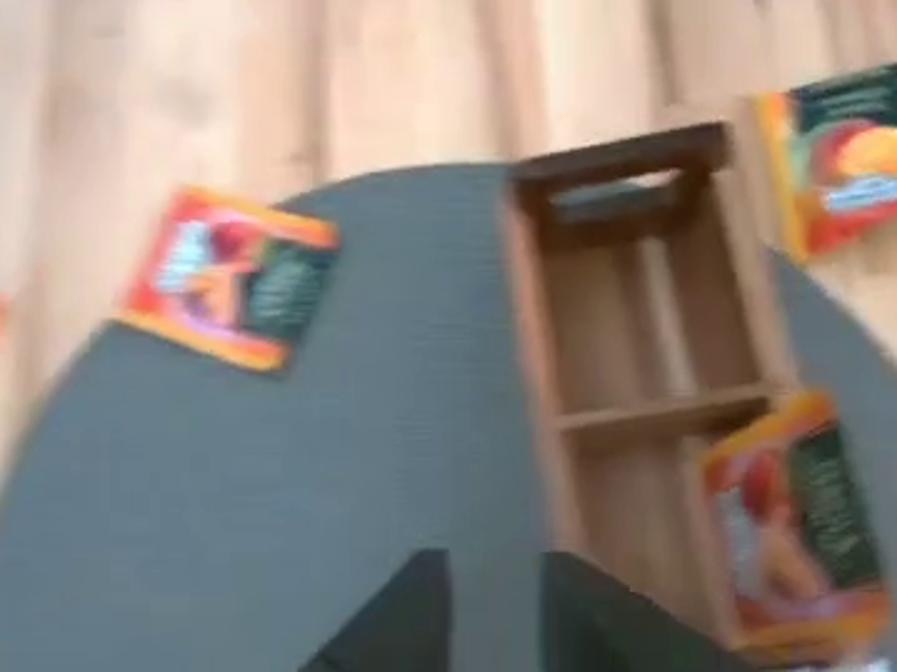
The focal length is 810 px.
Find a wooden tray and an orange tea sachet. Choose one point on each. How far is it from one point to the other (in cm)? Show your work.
Wooden tray: pixel (655, 350), depth ≈ 29.3 cm
Orange tea sachet: pixel (860, 128), depth ≈ 29.8 cm
Offset in the image plane ≈ 11.4 cm
Depth offset = 29.8 - 29.3 = 0.5 cm
Distance = √(offset in the image plane² + depth offset²) = √(11.4² + 0.5²) = 11.4 cm
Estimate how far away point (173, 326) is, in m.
0.332
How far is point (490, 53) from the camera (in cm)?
34.4
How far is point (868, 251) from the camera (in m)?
0.297
